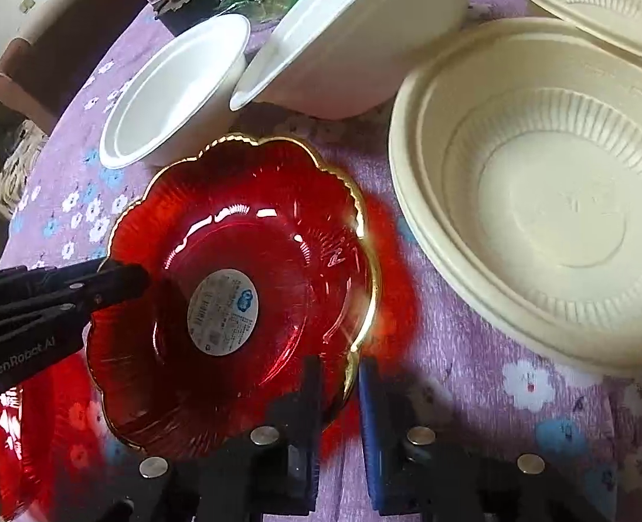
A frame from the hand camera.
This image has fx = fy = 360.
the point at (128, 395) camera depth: 15.8 cm
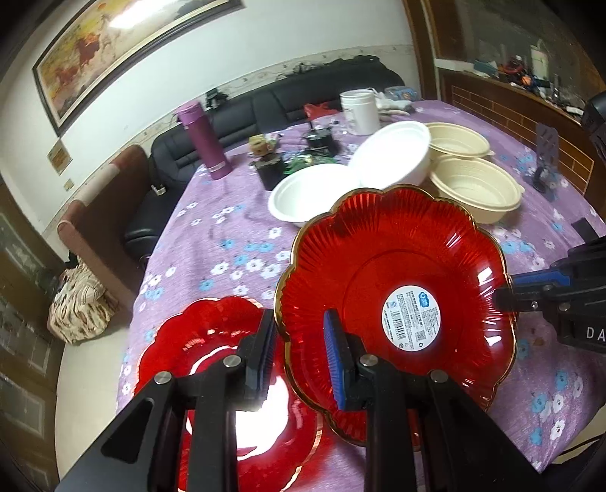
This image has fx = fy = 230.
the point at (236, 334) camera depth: 22.7 cm
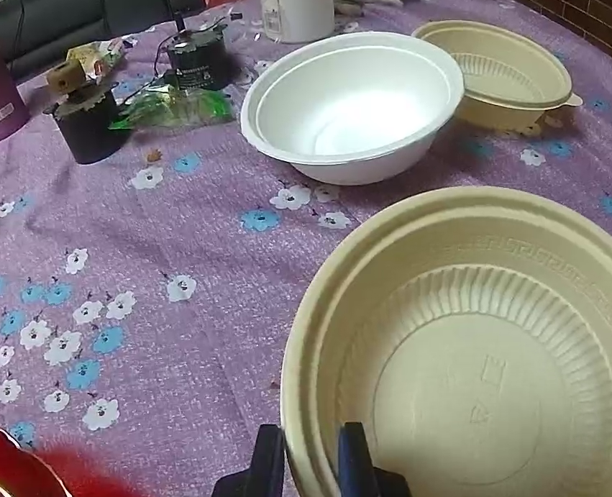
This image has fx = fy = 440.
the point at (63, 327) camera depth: 24.9 cm
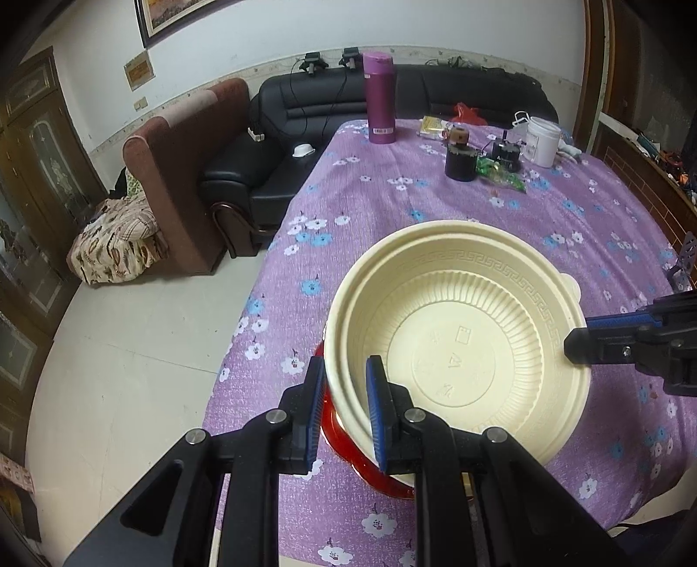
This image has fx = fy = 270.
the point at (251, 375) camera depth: 23.9 cm
